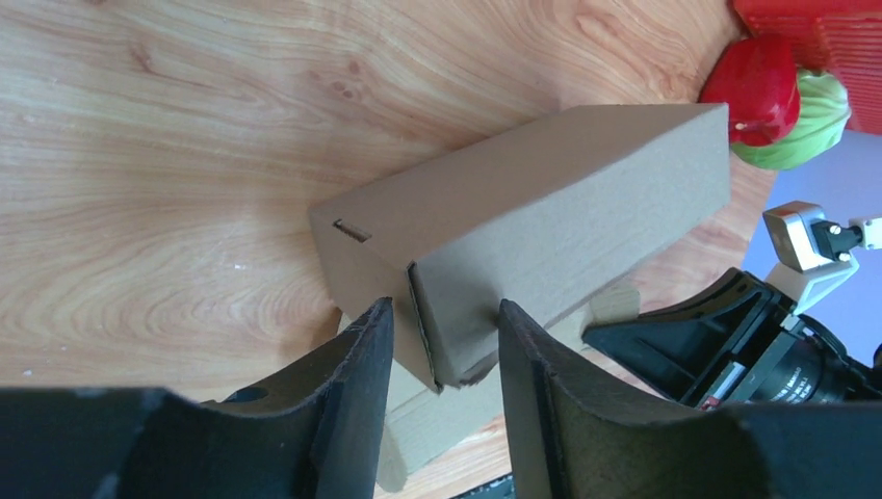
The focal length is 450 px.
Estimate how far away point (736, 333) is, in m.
0.296
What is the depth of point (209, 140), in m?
0.168
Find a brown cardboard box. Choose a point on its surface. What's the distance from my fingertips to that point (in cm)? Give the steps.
Where the fingertips would meet: pixel (444, 306), depth ~ 14.9 cm
Brown cardboard box: pixel (522, 220), depth ~ 15.0 cm
Forward = object depth - fingertip depth = 15.0 - 14.9 = 0.1 cm
Right of the fingertips ~ 2.6 cm
Down from the fingertips ~ -2.8 cm
Distance = sqrt(forward**2 + right**2 + down**2) = sqrt(0.1**2 + 2.6**2 + (-2.8)**2) = 3.8 cm
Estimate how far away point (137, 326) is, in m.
0.171
